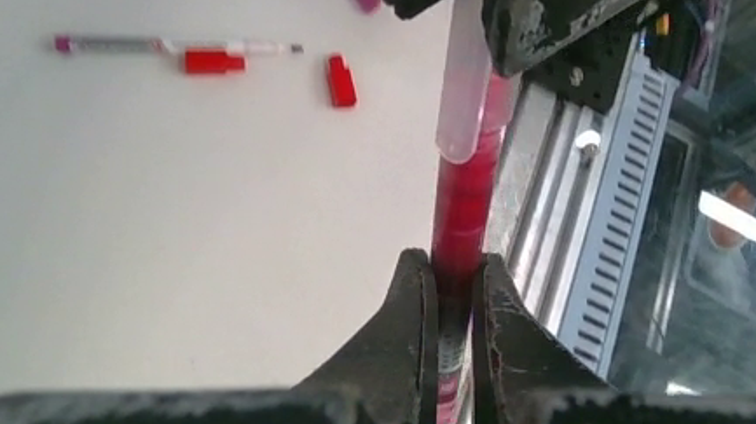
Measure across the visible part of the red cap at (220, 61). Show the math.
Physical size ≈ 3.4 cm
Opposite edges: (184, 61), (245, 61)
Apparent size = 245 − 184 = 61 px
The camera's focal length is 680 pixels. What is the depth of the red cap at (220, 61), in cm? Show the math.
Depth = focal length × physical size / apparent size = 680 × 3.4 / 61 = 37.9 cm
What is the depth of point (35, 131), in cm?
35.8
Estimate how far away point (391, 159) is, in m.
0.428
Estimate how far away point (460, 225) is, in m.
0.118
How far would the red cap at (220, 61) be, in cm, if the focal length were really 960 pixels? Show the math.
Depth = focal length × physical size / apparent size = 960 × 3.4 / 61 = 53.5 cm
